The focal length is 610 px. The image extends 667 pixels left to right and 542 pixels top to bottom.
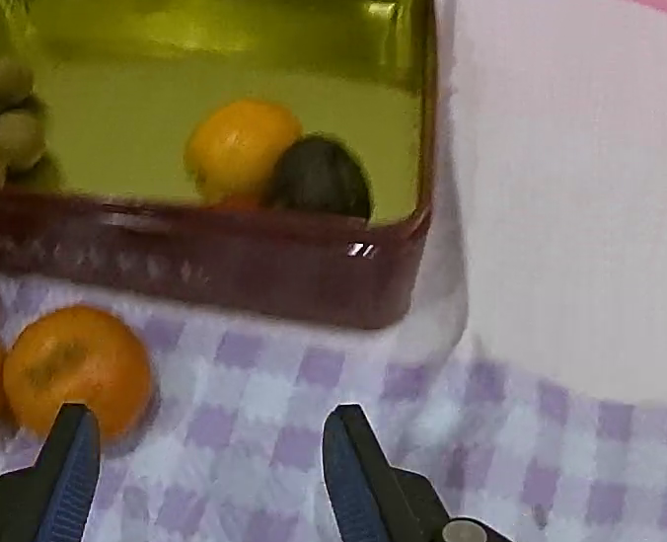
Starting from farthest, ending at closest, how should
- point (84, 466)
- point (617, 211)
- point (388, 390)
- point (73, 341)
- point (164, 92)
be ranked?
1. point (164, 92)
2. point (617, 211)
3. point (388, 390)
4. point (73, 341)
5. point (84, 466)

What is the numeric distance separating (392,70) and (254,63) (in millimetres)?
61

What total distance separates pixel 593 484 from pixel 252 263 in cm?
12.2

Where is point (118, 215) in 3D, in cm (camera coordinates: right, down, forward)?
(-5.7, -1.5, 15.5)

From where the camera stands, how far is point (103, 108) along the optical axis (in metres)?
0.24

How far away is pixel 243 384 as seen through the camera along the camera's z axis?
18.0cm

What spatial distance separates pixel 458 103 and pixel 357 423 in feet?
0.58

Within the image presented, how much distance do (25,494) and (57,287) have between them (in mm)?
128

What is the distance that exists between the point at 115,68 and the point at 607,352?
0.774ft

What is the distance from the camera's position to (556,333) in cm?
19.2

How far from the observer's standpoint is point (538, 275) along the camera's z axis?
0.667 feet

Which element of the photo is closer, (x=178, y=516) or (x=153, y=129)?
(x=178, y=516)

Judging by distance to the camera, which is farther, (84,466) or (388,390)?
(388,390)

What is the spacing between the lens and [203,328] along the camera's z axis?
7.44 inches

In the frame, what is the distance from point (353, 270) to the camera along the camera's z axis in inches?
6.38

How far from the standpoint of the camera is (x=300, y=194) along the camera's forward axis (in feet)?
0.57

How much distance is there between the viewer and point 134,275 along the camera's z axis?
18.2 cm

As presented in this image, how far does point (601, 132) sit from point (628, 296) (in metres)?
0.08

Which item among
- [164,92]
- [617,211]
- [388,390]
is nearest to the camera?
[388,390]

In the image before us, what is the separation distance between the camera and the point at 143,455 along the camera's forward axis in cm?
16.6

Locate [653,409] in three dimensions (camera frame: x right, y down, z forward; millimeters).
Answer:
(108, 44, 178)

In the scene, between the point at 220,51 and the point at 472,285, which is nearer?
the point at 472,285

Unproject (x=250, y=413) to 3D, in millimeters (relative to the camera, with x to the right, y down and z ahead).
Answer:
(-24, 42, 175)
